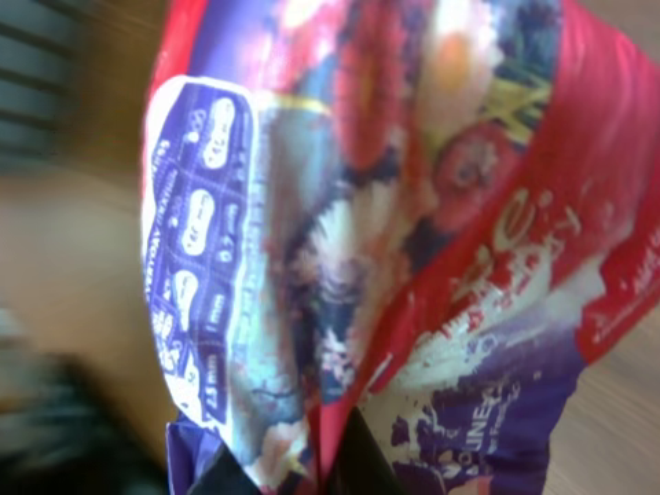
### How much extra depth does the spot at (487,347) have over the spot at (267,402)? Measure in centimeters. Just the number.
2.0

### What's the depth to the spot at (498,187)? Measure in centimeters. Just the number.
8.2

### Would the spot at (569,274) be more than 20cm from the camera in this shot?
no

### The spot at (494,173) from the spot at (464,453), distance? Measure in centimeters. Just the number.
5.6

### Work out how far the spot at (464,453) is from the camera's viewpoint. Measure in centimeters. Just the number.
9.2

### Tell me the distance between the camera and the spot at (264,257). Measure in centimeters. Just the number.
7.0

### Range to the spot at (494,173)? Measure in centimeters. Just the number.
8.1

